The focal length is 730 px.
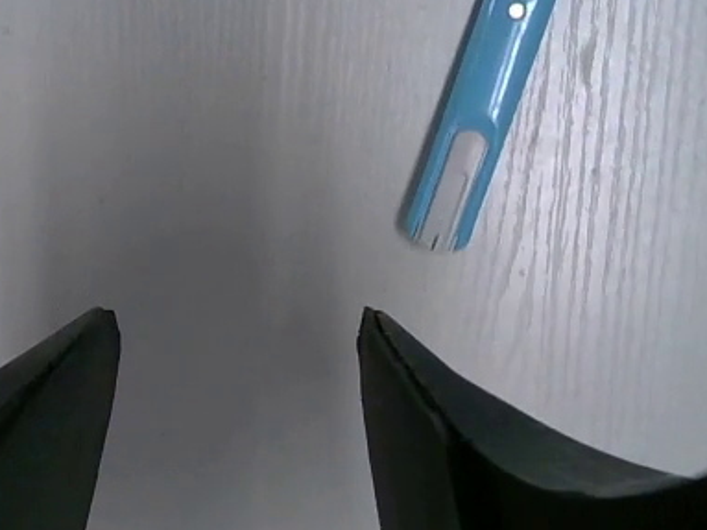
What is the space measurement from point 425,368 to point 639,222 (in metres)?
0.123

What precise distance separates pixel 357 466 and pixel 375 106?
11.1 centimetres

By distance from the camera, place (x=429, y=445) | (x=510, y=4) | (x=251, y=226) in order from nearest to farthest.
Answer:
(x=429, y=445) < (x=510, y=4) < (x=251, y=226)

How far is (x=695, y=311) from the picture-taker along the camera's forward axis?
0.216 meters

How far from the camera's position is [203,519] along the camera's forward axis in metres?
0.237

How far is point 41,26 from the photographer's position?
0.207m

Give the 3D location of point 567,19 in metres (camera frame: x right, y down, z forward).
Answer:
(0.057, -0.067, 0.202)

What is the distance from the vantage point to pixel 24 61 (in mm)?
210

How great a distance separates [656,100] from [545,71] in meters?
0.031

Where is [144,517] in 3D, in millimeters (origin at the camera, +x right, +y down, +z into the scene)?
(-70, 85, 238)

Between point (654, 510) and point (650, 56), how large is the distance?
0.183m

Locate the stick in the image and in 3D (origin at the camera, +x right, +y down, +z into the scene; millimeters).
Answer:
[508, 34], at (40, -61, 194)

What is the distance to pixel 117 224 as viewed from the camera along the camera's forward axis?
0.219 metres

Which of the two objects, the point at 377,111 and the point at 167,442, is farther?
the point at 167,442

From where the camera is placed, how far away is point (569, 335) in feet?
0.719

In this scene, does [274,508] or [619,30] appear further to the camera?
[274,508]

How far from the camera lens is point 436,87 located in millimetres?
207

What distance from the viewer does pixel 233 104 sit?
0.688ft
